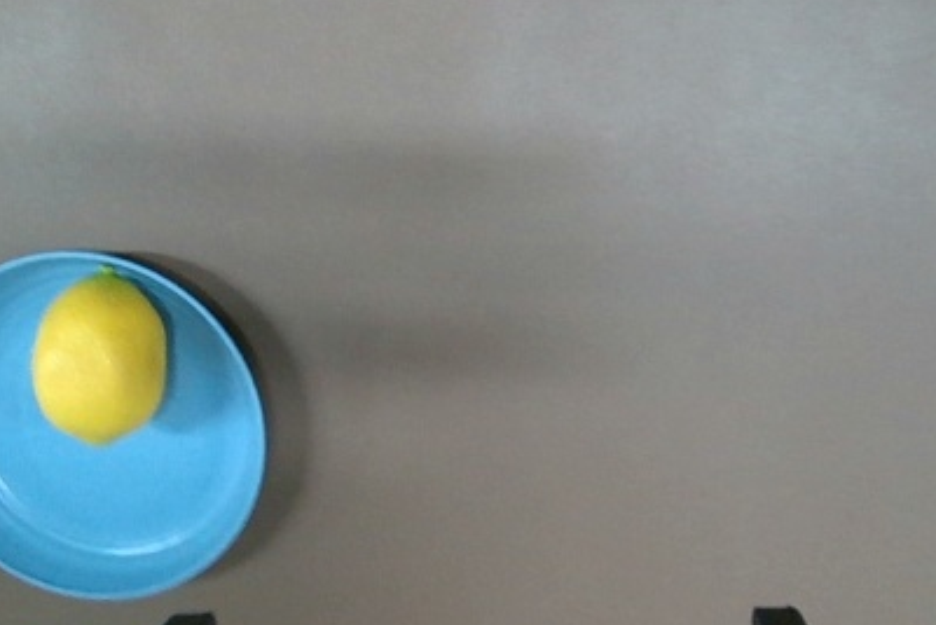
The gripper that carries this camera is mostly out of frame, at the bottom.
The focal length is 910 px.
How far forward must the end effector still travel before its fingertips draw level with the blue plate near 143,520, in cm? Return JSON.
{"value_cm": 34.6}
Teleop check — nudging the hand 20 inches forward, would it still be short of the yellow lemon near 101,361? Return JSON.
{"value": false}
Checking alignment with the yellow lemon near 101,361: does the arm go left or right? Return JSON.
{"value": "left"}
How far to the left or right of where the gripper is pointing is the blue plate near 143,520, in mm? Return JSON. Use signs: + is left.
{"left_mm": 219}
